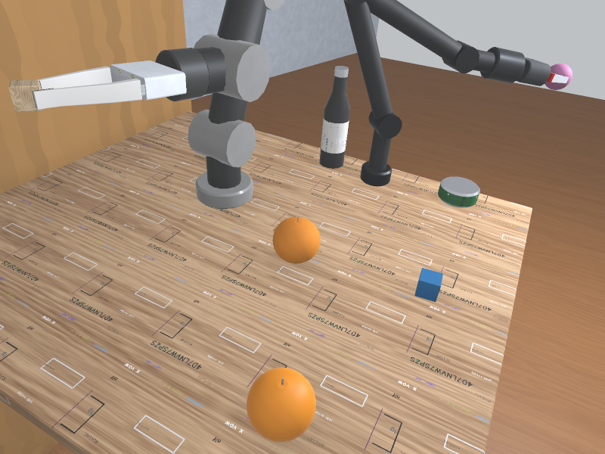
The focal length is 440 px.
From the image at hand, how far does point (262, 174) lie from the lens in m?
1.030

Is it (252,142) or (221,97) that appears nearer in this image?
(221,97)

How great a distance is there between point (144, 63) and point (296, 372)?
0.486m

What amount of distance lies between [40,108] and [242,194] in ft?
1.393

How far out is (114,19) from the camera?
3.281ft

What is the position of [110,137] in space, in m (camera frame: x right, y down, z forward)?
(-0.474, -0.222, 1.096)

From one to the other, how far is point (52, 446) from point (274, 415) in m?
1.128

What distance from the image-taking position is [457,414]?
1.811 ft

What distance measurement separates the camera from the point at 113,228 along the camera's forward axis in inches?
32.37

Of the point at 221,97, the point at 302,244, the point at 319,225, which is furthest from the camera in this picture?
the point at 319,225

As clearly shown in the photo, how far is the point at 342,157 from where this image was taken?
1.069 meters

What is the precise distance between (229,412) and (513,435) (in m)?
1.209

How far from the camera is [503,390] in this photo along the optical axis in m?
1.519

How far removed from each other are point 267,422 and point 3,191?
0.766 m

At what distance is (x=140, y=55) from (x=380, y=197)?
0.687 m

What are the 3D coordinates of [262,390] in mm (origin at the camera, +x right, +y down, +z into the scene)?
(-44, 179, 485)

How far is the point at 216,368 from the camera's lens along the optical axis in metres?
0.585

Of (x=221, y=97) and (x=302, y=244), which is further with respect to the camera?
(x=221, y=97)

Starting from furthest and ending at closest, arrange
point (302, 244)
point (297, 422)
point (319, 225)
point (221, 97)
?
1. point (319, 225)
2. point (221, 97)
3. point (302, 244)
4. point (297, 422)

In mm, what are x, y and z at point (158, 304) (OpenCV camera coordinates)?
(-219, 118, 673)

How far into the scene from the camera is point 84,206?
0.877 m

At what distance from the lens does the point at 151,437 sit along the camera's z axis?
0.504m

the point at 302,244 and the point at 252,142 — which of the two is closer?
the point at 302,244
